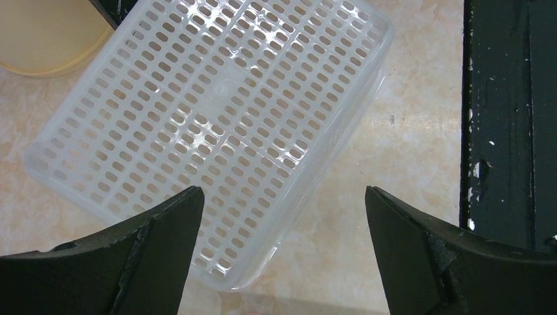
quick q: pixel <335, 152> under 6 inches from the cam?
Nope

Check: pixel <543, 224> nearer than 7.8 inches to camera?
Nope

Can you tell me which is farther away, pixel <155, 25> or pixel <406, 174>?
pixel <406, 174>

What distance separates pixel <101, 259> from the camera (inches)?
2.6

